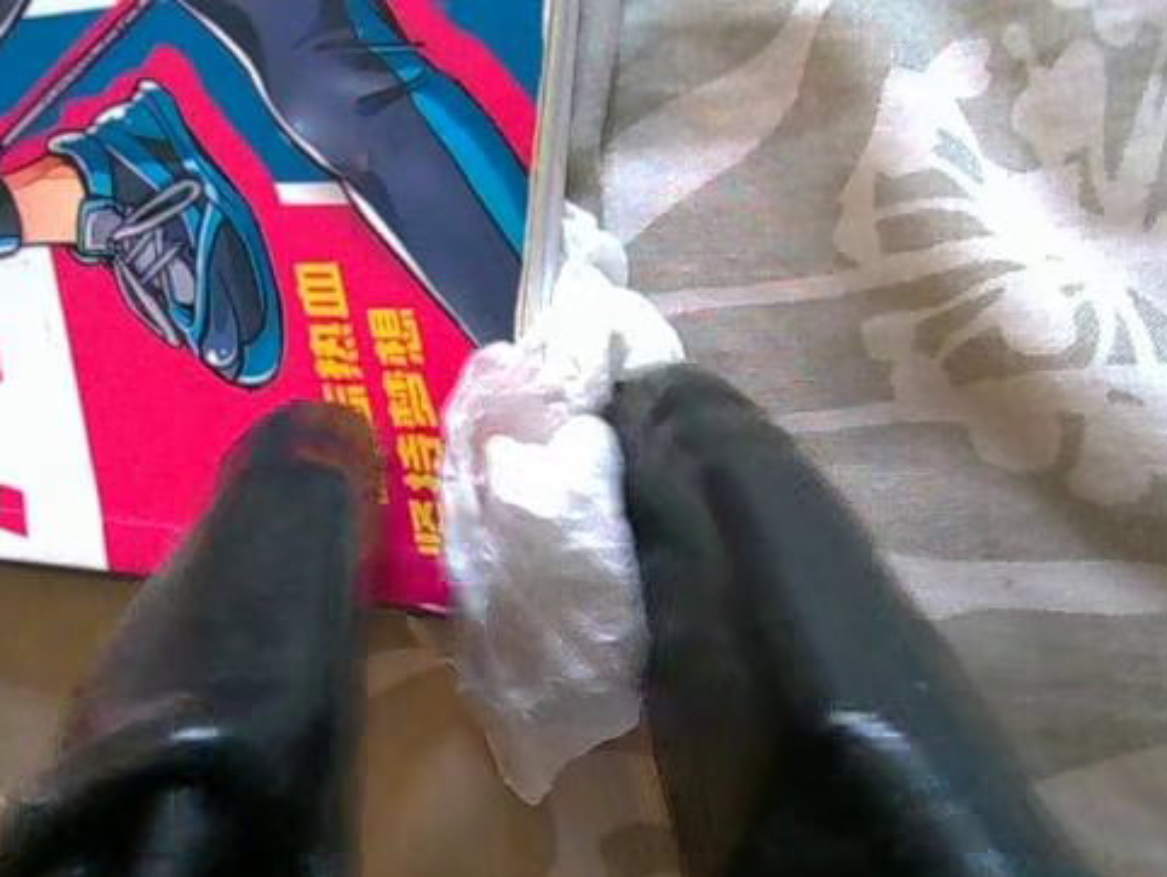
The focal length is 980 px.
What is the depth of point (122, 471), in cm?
11.8
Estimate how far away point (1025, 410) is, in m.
0.100
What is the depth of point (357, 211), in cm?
10.6
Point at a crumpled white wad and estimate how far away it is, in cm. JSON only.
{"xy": [533, 568], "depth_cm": 9.7}
